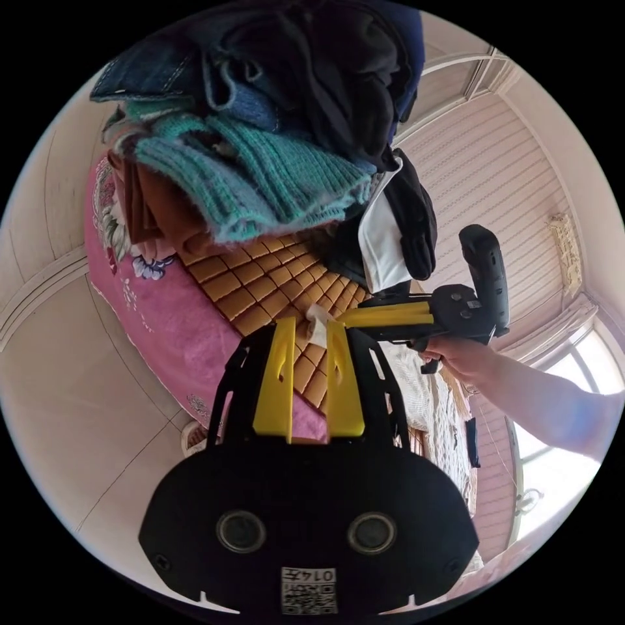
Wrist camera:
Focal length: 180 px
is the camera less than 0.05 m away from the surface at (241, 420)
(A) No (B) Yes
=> A
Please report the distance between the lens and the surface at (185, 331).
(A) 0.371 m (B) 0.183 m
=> B
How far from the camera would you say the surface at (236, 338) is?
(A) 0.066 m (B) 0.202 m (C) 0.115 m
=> B
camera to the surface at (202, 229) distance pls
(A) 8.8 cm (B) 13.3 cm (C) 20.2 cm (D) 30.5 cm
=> A
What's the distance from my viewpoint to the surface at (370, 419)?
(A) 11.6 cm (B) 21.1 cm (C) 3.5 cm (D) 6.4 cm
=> D
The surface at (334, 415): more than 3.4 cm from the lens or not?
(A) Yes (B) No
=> A
